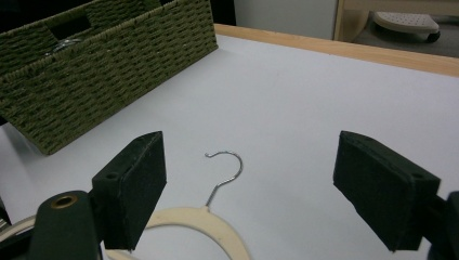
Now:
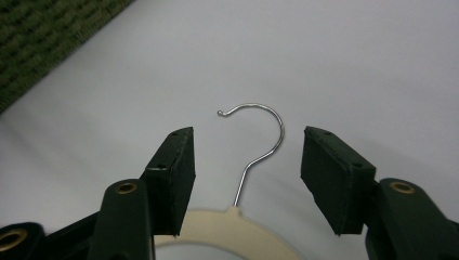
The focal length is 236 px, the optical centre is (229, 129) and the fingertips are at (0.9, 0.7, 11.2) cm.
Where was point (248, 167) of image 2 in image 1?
[217, 186]
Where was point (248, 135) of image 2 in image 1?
[221, 169]
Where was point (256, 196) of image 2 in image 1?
[219, 202]
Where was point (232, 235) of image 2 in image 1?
[201, 221]
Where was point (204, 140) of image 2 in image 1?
[194, 169]
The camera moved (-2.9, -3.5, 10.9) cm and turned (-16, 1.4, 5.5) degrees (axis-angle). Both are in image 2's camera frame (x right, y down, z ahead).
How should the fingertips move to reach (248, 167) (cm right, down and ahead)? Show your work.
Same point in image 1: (217, 186)
Lens distortion: small
Without the rotation = (217, 186) rotated by (16, -1.4, -5.5) degrees = (214, 120)
Disparity in y = 120 - 167 = -47 px
Pixels from centre = 120 - 129 = -9 px
Depth = (focal length × move down - pixels from centre × move ahead) / disparity = (236 × (-3.5) - (-9) × 10.9) / (-47) = (-826 - (-98.1)) / (-47) = -727.9 / (-47) = 15.5 cm
Right of the camera = (x - centre x) × depth / focal length = (248 - 229) × 15.5 / 236 = 1.2 cm
Down from the camera = (y - centre y) × depth / focal length = (167 - 129) × 15.5 / 236 = 2.5 cm
From the fingertips = (right, down, depth) - fingertips = (1.2, 2.5, 15.5) - (0.9, 0.7, 11.2) = (0.3, 1.8, 4.3) cm
Would the fingertips close on that exact spot? no
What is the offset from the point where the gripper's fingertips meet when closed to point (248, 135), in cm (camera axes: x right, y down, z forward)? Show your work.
Same point in image 1: (221, 169)
Lens distortion: small
Without the rotation = (221, 169) rotated by (16, -1.4, -5.5) degrees = (216, 104)
Disparity in x = 216 - 248 = -32 px
Pixels from centre = 216 - 229 = -13 px
Depth = (focal length × move right - pixels from centre × move ahead) / disparity = (236 × (-2.9) - (-13) × 10.9) / (-32) = (-684.4 - (-141.7)) / (-32) = -542.7 / (-32) = 17.0 cm
Right of the camera = (x - centre x) × depth / focal length = (248 - 229) × 17.0 / 236 = 1.4 cm
Down from the camera = (y - centre y) × depth / focal length = (135 - 129) × 17.0 / 236 = 0.4 cm
From the fingertips = (right, down, depth) - fingertips = (1.4, 0.4, 17.0) - (0.9, 0.7, 11.2) = (0.5, -0.3, 5.8) cm
Would the fingertips close on that exact spot? no
